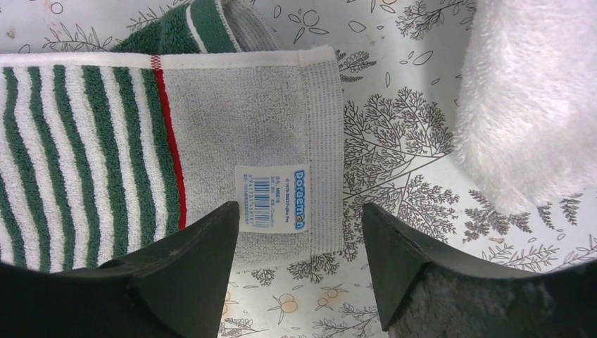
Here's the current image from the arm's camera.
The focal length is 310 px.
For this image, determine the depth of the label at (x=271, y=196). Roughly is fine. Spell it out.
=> one hundred sixty-six millimetres
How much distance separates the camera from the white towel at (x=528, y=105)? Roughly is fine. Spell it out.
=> one hundred seven millimetres
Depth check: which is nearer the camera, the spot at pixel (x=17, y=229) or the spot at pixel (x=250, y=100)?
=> the spot at pixel (x=250, y=100)
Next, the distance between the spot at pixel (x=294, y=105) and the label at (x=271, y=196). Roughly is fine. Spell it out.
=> fifty millimetres
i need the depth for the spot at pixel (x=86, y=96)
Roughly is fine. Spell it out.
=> one hundred fifty-two millimetres
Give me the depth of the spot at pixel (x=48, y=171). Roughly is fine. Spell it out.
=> one hundred sixty-seven millimetres
